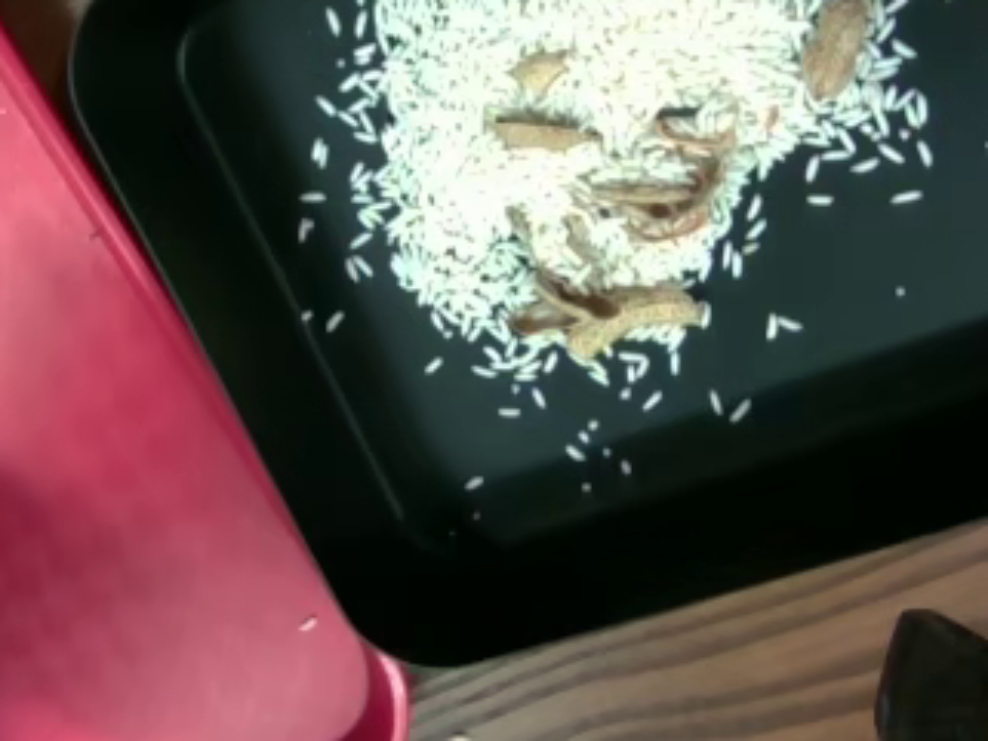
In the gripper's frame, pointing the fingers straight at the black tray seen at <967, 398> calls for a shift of 0.140 metres to the right and 0.056 metres down.
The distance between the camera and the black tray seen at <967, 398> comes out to 0.246 metres.
